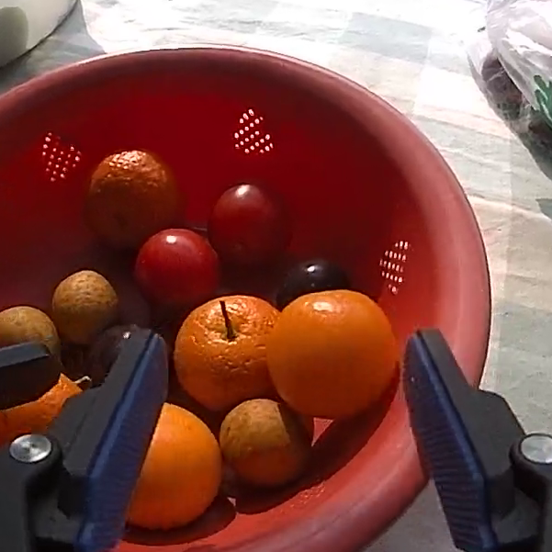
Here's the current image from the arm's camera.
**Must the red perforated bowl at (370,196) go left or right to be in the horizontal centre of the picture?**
left

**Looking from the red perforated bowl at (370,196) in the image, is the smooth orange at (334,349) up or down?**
down

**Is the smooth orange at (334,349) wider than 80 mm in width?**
No.

